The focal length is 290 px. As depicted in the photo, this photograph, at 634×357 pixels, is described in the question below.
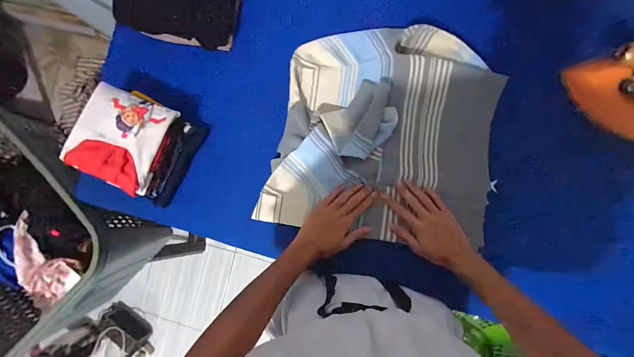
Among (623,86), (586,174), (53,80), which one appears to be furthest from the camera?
(53,80)

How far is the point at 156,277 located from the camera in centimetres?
140.5

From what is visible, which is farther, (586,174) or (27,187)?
(27,187)

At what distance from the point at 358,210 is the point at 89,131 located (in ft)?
1.710

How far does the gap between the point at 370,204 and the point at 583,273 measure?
2.011 feet

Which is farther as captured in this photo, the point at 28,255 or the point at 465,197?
the point at 28,255

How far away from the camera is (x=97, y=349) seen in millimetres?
1353

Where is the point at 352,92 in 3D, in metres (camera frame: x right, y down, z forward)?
(0.072, -0.173, 0.572)

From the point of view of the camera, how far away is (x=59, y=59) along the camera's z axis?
4.848ft

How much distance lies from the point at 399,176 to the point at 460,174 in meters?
0.129

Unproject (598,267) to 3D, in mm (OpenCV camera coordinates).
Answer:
(667, 210, 679)

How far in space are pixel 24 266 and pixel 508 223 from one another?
1.334 metres

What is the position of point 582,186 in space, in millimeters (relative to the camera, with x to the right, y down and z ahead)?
(641, 20, 692)

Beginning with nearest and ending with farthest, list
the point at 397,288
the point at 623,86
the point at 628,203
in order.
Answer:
1. the point at 397,288
2. the point at 623,86
3. the point at 628,203

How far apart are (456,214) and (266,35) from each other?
557 mm

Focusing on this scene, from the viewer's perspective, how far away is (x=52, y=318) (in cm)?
61.2

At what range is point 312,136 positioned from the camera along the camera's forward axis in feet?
1.762

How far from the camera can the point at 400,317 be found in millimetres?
339

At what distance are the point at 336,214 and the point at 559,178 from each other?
63.5cm

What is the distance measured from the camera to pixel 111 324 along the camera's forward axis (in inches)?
53.05

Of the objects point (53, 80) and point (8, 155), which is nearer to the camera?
point (8, 155)

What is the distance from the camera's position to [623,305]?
645 mm

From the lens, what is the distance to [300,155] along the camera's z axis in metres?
0.551
